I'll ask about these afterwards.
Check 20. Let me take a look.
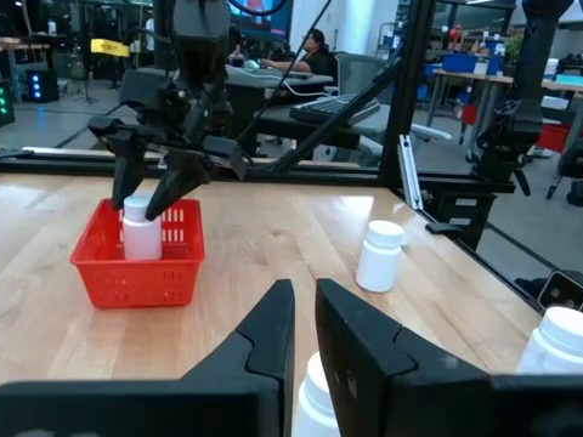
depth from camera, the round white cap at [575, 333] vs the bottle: closer
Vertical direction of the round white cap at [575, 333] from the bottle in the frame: down
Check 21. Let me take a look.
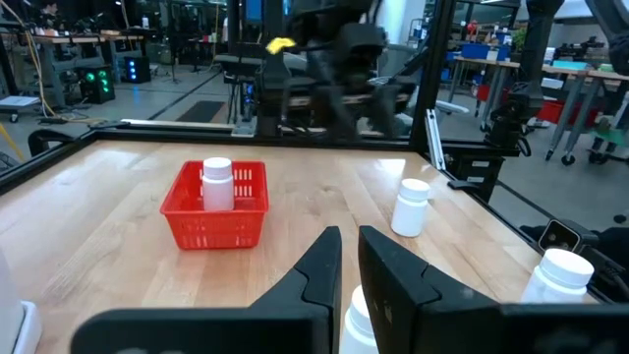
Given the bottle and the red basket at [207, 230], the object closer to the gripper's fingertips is the red basket.
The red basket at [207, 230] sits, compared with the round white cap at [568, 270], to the left in the photo.
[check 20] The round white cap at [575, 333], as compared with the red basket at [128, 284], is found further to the right in the image.
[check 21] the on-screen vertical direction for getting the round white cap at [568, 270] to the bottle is up
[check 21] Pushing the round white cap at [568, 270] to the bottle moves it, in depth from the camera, farther
